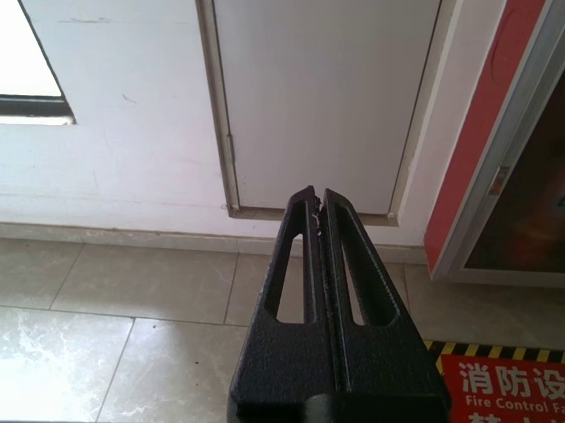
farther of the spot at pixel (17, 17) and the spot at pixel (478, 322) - The spot at pixel (478, 322).
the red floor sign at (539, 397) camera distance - 1115 millimetres.
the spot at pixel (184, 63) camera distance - 985 millimetres.
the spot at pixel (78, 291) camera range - 1368 millimetres.
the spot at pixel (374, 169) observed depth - 1207 millimetres.
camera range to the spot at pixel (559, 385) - 1132 millimetres.
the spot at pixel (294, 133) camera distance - 1137 millimetres.
